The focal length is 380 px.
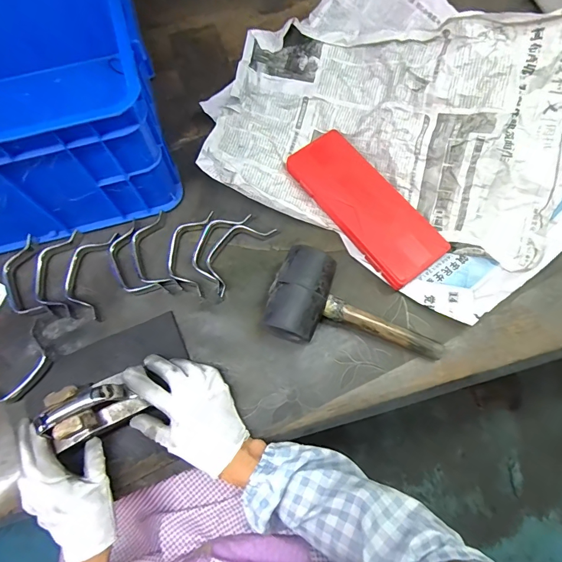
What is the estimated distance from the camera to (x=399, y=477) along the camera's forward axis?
117.8cm

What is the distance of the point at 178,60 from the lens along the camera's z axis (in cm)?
67.3

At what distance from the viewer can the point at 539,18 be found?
45.3 centimetres

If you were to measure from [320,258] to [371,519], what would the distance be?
286mm

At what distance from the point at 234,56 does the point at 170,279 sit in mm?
447

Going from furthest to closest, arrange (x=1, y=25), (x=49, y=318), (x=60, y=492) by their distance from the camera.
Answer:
1. (x=1, y=25)
2. (x=49, y=318)
3. (x=60, y=492)

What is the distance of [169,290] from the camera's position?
1.743ft

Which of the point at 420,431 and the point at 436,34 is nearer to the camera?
the point at 436,34

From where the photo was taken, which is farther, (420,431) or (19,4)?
(420,431)

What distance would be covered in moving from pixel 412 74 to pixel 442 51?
0.046 m

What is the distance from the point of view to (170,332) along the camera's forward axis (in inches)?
20.30

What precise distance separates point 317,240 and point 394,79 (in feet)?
0.848

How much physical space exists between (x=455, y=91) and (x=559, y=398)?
114.6cm

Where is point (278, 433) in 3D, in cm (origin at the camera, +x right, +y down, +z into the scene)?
(-0.3, 19.3, 48.7)

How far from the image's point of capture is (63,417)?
15.19 inches

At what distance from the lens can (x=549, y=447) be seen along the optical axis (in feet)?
3.923

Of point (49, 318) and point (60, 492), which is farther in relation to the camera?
point (49, 318)

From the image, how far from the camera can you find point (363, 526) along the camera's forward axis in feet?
1.191

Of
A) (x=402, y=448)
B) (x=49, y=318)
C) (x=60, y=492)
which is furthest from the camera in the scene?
(x=402, y=448)

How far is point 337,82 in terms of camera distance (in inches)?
23.81

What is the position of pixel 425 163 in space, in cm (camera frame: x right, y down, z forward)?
(21.0, -17.1, 55.9)

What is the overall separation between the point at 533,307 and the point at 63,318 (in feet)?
2.132

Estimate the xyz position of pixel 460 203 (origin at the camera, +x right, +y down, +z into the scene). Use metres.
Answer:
(0.256, -0.110, 0.548)
